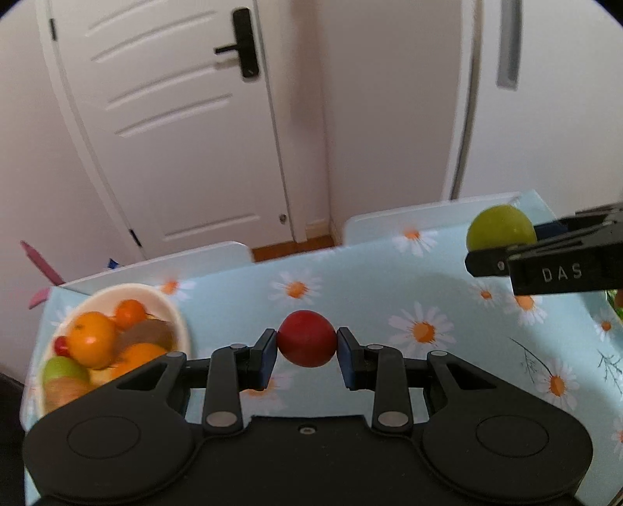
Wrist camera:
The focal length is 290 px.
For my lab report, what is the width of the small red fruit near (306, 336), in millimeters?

About 31 mm.

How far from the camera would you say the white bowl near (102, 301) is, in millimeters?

I'd say 282 mm.

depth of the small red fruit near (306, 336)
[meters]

Close to 0.143 m.

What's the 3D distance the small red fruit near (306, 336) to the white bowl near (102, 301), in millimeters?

About 281 mm.

